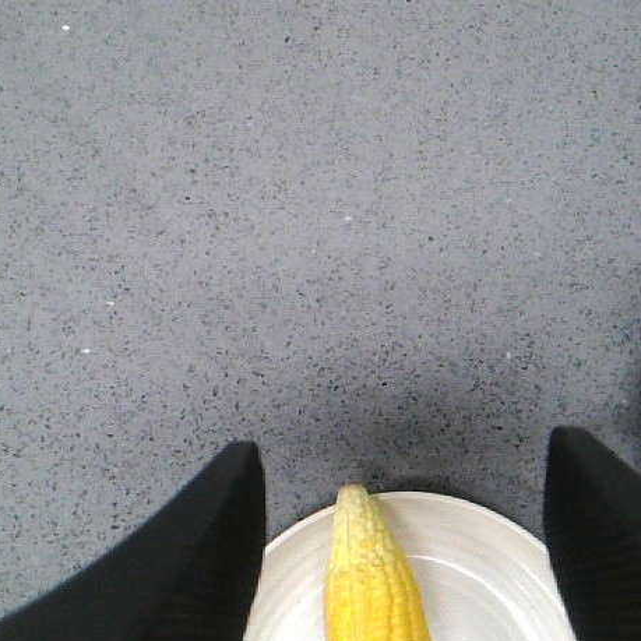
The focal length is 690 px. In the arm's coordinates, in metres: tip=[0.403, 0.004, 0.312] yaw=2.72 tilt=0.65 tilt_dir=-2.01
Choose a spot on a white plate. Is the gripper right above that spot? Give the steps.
White plate: at (493, 606)
Spot straight below the gripper: (384, 492)
Error right in the image ≈ 0.052 m
Error up in the image ≈ -0.052 m
Image right, in the arm's axes = (cos(yaw), sin(yaw)) = (cos(2.72), sin(2.72)) = (-0.912, 0.409)
Image up, in the arm's axes = (-sin(yaw), cos(yaw)) = (-0.409, -0.912)
Move = error right * image right + error up * image up = 0.052 * (-0.912, 0.409) + (-0.052) * (-0.409, -0.912) = (-0.026, 0.069) m
Goal = tip + move = (0.403, 0.004) + (-0.026, 0.069) = (0.377, 0.073) m
Distance to move = sqrt((-0.026)^2 + 0.069^2) = 0.074 m
Lined up (within 0.02 m)? 0.074 >= 0.02, so no
